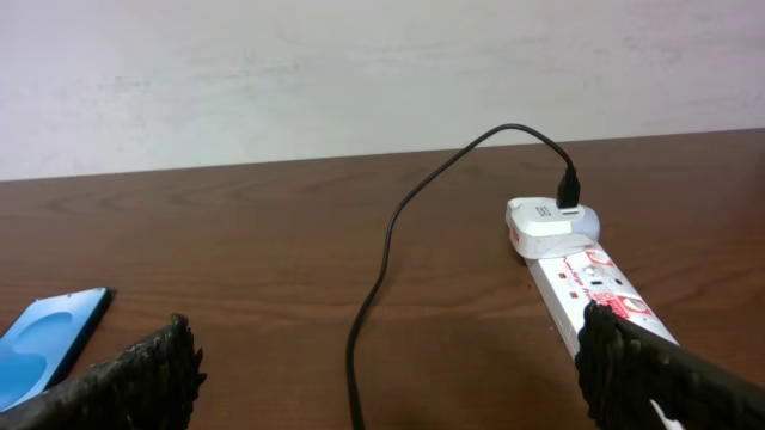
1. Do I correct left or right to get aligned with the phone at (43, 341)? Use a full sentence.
For alignment with the phone at (43, 341), the direction of travel is left.
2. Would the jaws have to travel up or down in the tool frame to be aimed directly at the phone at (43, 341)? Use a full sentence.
To aim directly at the phone at (43, 341), the end effector must shift, in its own frame, down.
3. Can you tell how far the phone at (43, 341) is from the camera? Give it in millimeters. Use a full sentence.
As far as I can tell, the phone at (43, 341) is 326 millimeters from the camera.
